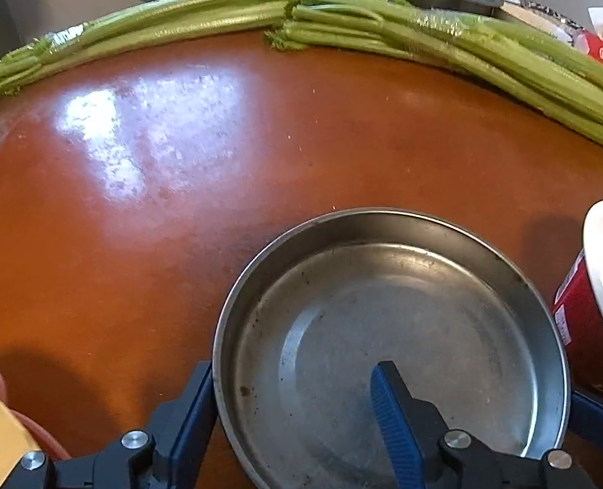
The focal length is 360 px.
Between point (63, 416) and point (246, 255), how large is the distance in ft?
0.393

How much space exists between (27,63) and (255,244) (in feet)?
1.198

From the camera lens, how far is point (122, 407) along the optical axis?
5.13 inches

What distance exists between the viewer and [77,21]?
2.789ft

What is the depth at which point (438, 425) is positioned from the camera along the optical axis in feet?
0.262

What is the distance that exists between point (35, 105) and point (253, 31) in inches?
9.40

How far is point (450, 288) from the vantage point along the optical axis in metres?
0.155

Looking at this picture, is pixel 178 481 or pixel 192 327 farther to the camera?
pixel 192 327

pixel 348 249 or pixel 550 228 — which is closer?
pixel 348 249

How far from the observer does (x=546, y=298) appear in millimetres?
168

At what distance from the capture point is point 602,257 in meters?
0.121

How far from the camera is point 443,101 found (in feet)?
0.886

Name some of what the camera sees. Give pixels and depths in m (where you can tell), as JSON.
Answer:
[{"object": "round brown table", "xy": [96, 219], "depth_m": 0.188}, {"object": "shallow steel plate", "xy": [390, 354]}]

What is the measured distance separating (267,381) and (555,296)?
16.6cm

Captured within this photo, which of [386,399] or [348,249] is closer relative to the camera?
[386,399]

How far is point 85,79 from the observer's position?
11.43 inches

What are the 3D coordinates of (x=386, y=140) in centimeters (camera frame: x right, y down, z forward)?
(5.7, -7.1, 23.3)

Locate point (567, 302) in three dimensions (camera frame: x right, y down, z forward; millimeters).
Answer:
(134, 26, 143)
